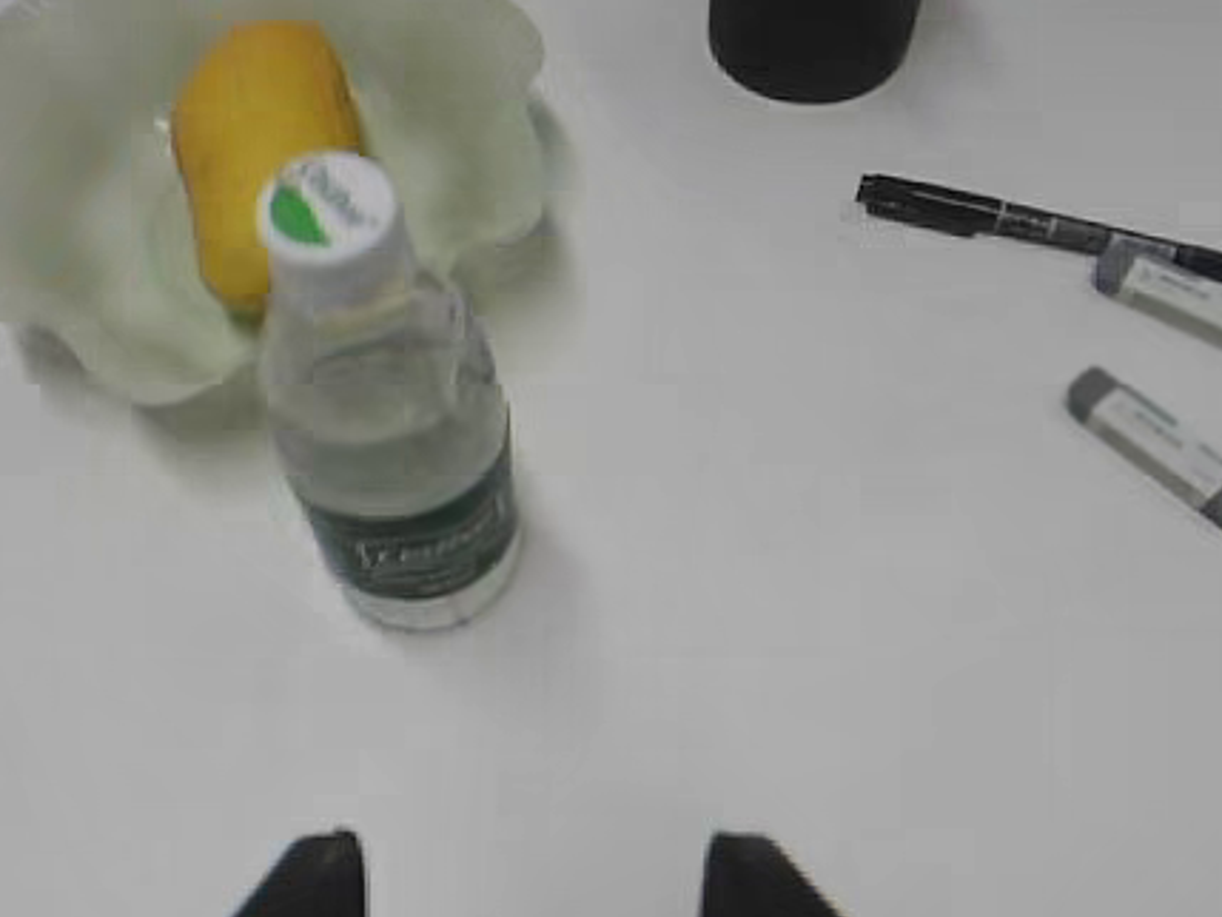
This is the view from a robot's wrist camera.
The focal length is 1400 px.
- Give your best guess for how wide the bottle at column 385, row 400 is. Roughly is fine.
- 6 cm
